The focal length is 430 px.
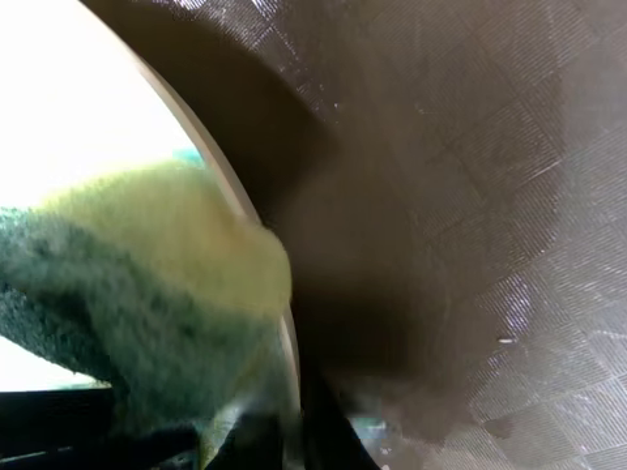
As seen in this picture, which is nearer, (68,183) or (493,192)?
(493,192)

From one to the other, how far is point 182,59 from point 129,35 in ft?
0.048

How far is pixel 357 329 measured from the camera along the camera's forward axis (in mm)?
90

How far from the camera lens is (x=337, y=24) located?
0.076 metres

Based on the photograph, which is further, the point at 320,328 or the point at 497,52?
the point at 320,328

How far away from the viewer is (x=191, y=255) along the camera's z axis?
9.5cm

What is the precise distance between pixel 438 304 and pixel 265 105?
0.170 feet

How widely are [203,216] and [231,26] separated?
0.130 feet

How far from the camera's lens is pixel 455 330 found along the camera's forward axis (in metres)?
0.084

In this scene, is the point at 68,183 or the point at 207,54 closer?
the point at 207,54

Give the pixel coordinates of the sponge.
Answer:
(115, 307)

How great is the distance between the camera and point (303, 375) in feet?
0.289

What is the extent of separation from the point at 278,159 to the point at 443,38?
0.037 m

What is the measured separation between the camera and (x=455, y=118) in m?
0.074

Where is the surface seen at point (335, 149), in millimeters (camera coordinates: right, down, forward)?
(4, -16, 82)

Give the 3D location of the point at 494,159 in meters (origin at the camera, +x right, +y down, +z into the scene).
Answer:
(0.031, -0.013, 0.074)

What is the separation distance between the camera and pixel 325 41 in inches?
3.04

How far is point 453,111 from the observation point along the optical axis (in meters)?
0.074
